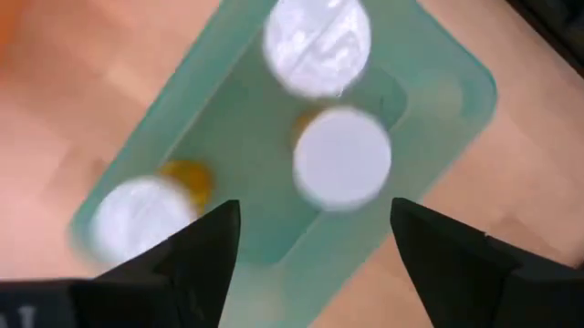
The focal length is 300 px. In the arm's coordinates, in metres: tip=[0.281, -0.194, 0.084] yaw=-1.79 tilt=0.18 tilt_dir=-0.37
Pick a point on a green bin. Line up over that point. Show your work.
Green bin: pixel (273, 164)
Where the gripper would land: (311, 190)
Offset right in the picture ≈ -0.020 m
Offset up in the picture ≈ 0.001 m
Picture right, in the arm's axes = (cos(yaw), sin(yaw)) = (cos(-1.79), sin(-1.79)) = (-0.217, -0.976)
Picture up, in the arm's axes = (-sin(yaw), cos(yaw)) = (0.976, -0.217)
Move = offset right · picture right + offset up · picture up = -0.020 · (-0.217, -0.976) + 0.001 · (0.976, -0.217) = (0.005, 0.019) m
Target = tip + move = (0.281, -0.194) + (0.005, 0.019) = (0.286, -0.175) m
Length of the move = √(0.005² + 0.019²) = 0.01965 m
Lined up already (within 0.02 m)? 0.01965 < 0.02, so yes
